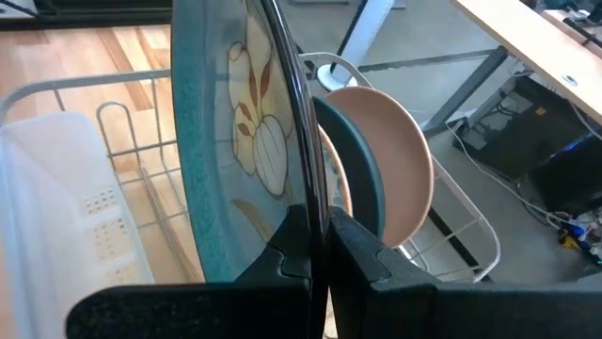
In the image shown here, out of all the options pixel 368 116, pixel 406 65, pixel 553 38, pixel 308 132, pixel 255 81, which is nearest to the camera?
pixel 308 132

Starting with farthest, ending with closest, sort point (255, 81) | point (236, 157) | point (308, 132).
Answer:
point (236, 157), point (255, 81), point (308, 132)

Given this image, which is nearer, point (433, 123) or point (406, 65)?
point (433, 123)

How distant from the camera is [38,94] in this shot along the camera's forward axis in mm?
411

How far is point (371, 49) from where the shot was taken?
2.55 meters

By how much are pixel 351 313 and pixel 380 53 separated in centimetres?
275.8

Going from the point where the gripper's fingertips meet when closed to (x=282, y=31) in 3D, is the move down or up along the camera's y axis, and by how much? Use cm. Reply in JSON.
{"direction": "up", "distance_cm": 5.7}

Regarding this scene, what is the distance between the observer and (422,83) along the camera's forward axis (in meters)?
2.48

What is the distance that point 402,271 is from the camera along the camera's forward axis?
0.204 ft

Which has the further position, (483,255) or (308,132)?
(483,255)

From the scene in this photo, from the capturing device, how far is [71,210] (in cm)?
28.0

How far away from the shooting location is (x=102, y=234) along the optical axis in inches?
11.27

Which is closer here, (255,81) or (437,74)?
(255,81)

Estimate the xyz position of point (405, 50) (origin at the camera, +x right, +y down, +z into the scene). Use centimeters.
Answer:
(95.0, -104.7, 273.4)

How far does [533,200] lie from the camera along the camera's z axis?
201.4 cm

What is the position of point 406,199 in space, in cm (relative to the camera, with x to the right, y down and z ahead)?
(10.7, 3.2, 30.5)

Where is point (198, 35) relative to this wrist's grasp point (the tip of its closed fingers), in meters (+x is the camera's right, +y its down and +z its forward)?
(-0.065, -0.089, 0.055)

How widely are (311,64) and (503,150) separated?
139.2cm

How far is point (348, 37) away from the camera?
5.986ft

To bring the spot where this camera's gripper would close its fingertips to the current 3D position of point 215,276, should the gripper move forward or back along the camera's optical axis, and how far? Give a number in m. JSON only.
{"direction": "forward", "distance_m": 0.079}

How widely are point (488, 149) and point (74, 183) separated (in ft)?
7.41

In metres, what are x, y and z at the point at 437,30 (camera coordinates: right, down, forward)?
(1.476, -1.460, 3.251)

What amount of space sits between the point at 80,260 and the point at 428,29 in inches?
143.19

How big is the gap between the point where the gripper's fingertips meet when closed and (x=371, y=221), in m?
0.15

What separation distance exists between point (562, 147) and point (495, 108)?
0.43 metres

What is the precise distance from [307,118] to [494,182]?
91.38 inches

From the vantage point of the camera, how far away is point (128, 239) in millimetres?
291
